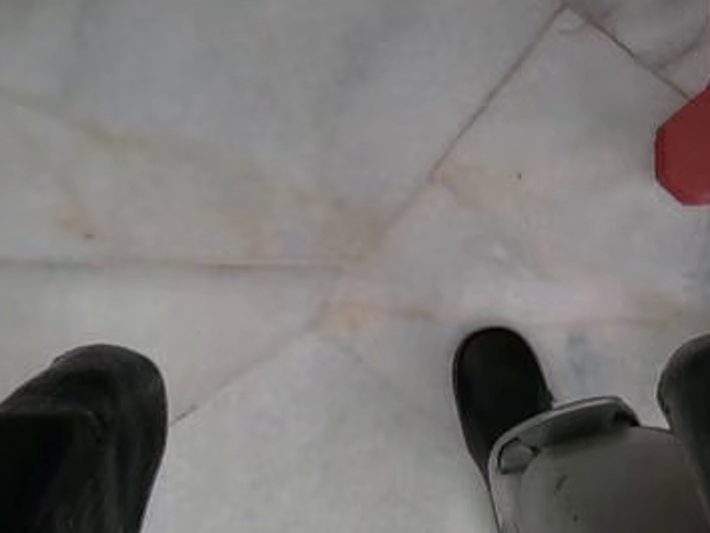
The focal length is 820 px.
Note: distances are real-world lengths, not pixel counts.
Input: distance the spot at [117, 453] and the spot at [249, 369]
Write numbers in words.
Output: twenty-three inches
Input: distance the spot at [694, 81] and the spot at [548, 123]
Write numbers in words.
Output: four inches
Input: distance the spot at [121, 527] and the spot at [548, 101]
Write numbers in words.
Output: twenty-four inches
Input: How far off is the spot at [548, 123] from whoever took this picture? Write numbers in words.
Output: twenty-five inches
Input: is the spot at [117, 453] behind the spot at [548, 101] depth-wise
Yes or no?
Output: no
Input: Where along the depth axis is the spot at [249, 369], counting from the camera? Write numbers in words.
Output: twenty-six inches
Input: Please identify which of the spot at [694, 81] and the spot at [121, 527] is nearest the camera.
Output: the spot at [121, 527]
